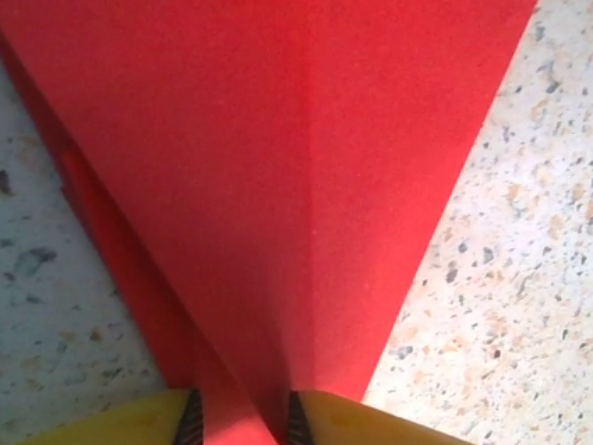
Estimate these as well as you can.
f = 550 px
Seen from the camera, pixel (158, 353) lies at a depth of 0.086 meters.
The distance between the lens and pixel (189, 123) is 0.079 meters.
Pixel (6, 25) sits 0.064 meters from the camera.
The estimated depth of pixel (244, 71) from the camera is 0.081 meters.
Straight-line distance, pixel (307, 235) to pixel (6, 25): 0.056 meters.
